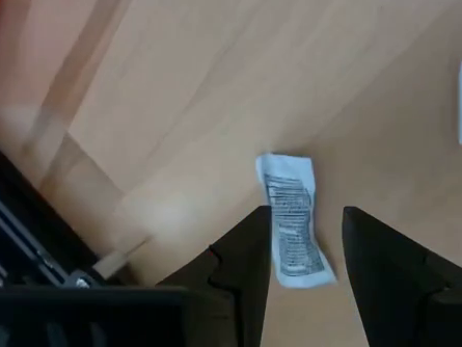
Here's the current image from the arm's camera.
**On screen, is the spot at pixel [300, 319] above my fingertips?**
no

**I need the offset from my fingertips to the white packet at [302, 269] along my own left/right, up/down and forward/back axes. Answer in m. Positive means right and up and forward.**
(+0.007, -0.046, +0.035)

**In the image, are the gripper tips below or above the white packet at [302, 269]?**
above

